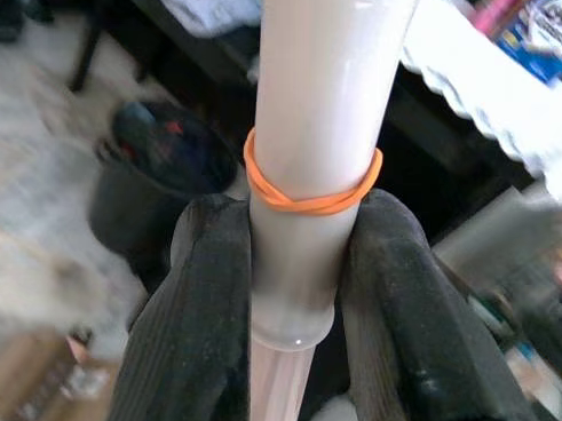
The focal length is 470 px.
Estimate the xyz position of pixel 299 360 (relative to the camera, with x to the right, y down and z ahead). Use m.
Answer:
(0.004, 0.037, 0.117)

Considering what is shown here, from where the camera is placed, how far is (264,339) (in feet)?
0.342

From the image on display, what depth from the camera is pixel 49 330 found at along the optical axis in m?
0.875

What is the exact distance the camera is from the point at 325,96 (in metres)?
0.066

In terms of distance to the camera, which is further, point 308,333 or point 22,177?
point 22,177

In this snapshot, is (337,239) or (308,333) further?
(308,333)

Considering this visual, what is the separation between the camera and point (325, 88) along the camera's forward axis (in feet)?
0.215

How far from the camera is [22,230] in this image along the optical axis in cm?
96.3

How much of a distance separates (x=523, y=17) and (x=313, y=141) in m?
1.010

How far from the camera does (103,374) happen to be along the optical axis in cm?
85.0

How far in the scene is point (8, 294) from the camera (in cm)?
87.3

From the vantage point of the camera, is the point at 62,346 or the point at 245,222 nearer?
the point at 245,222

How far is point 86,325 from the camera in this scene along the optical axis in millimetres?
913

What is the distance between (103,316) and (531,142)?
2.920 ft

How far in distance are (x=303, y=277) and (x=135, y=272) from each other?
3.283ft

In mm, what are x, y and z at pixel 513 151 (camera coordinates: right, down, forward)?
(433, -111, 888)

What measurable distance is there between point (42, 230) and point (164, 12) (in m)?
0.551
